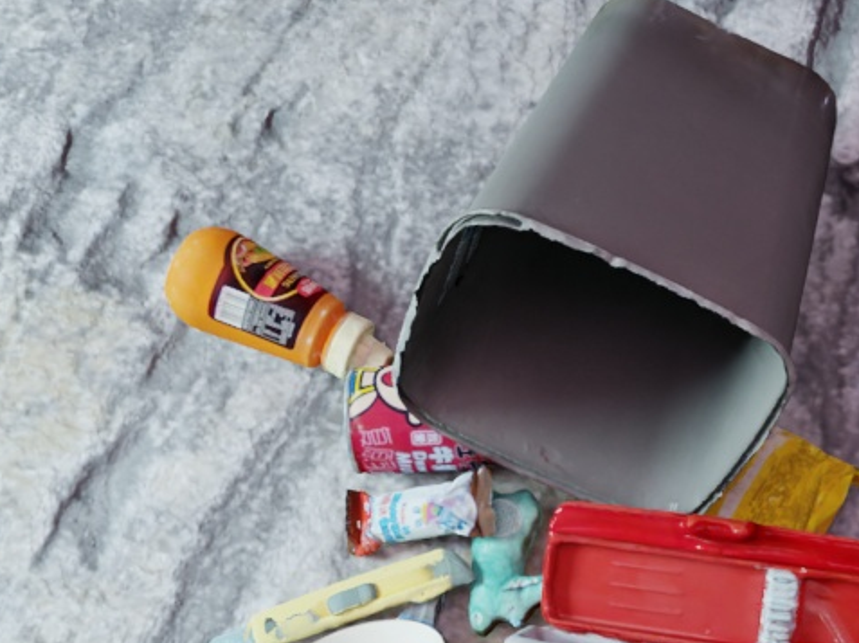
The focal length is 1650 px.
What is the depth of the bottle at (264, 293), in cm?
104.1
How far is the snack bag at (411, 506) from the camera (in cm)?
100.3
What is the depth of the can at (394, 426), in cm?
100.6
